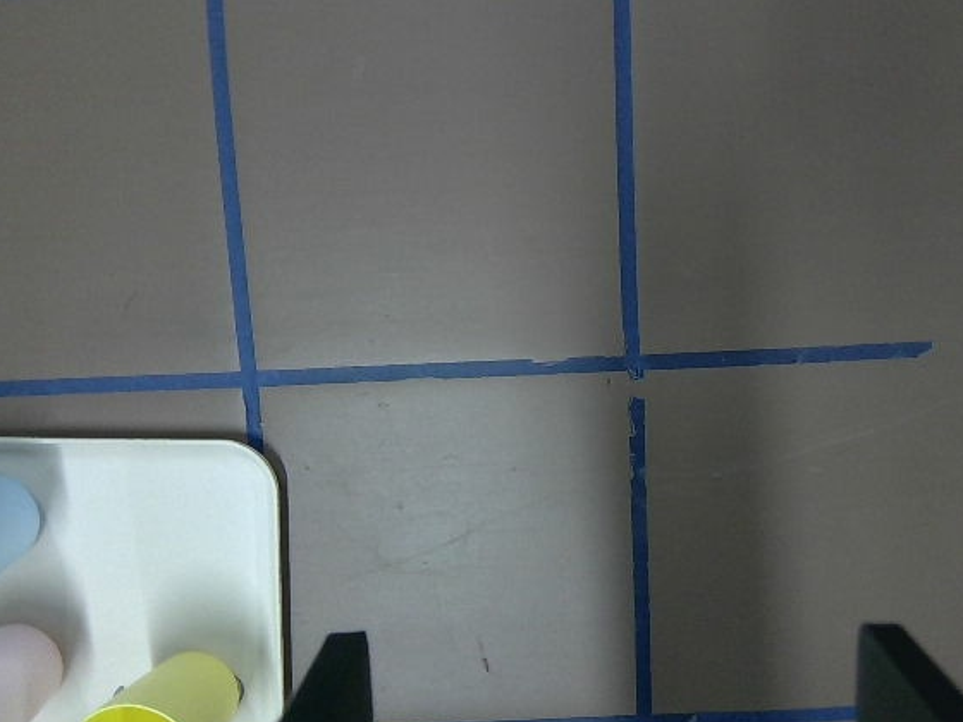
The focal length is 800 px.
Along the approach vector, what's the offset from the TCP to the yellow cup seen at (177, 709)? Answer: approximately 0.269m
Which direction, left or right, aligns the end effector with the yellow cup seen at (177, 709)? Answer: left
